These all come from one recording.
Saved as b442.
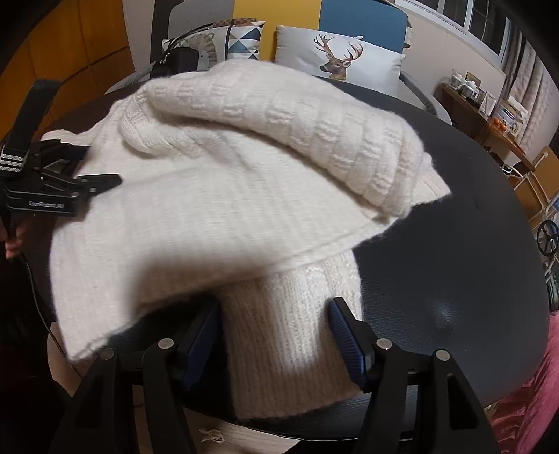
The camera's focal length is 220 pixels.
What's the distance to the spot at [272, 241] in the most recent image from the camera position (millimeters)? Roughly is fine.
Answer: 122
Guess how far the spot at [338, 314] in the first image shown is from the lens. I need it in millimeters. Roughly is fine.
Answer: 98
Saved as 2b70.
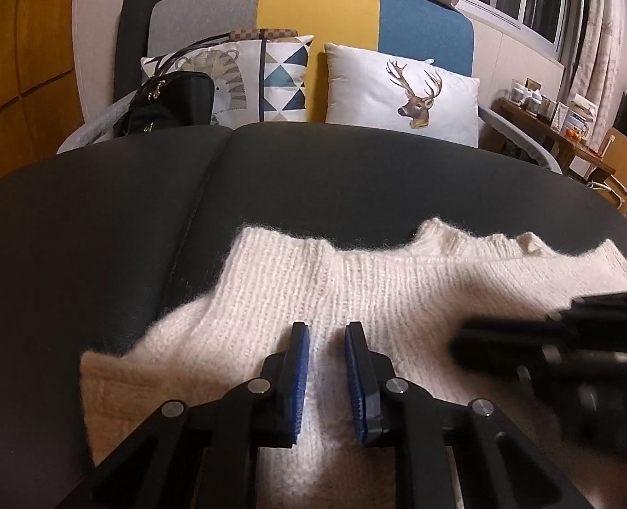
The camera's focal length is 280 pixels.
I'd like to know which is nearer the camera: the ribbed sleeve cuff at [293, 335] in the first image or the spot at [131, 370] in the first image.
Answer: spot at [131, 370] in the first image
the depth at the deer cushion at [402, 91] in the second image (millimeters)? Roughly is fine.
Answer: 679
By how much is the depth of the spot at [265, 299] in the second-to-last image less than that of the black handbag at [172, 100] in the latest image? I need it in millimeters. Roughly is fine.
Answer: 447
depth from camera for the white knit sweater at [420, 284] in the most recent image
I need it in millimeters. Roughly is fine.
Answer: 141
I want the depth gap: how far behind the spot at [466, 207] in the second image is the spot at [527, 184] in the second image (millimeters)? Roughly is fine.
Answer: 75
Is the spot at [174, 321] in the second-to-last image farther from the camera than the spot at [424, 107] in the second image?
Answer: No
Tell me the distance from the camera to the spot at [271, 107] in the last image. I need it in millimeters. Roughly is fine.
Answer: 683
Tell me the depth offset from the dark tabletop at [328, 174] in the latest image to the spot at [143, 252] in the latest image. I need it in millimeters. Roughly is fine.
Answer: -88
